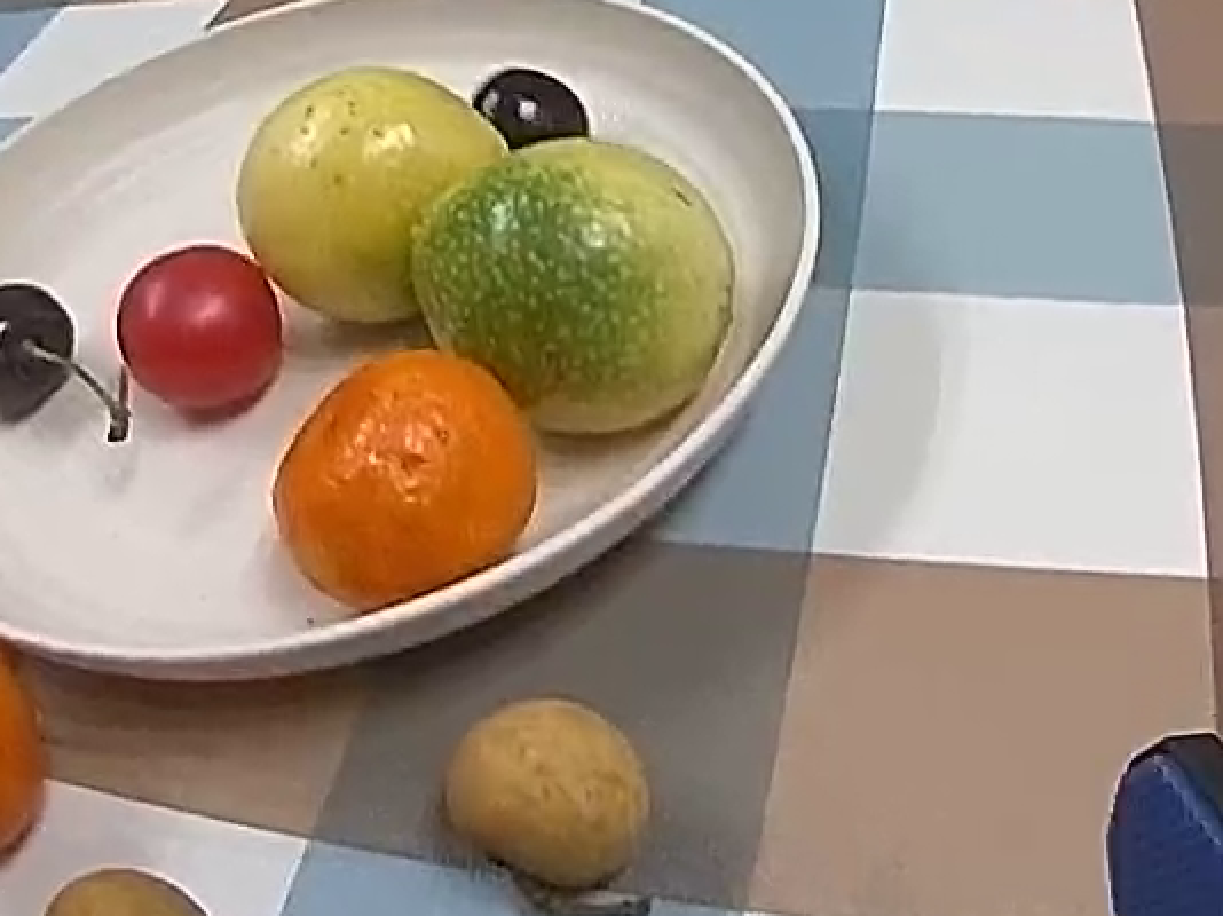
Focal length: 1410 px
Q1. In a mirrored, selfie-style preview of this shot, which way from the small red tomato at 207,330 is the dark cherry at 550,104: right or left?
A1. left

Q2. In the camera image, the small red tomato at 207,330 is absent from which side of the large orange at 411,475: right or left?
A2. right

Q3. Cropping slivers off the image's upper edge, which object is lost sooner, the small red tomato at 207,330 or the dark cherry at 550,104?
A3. the dark cherry

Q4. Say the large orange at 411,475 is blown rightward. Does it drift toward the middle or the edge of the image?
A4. the middle

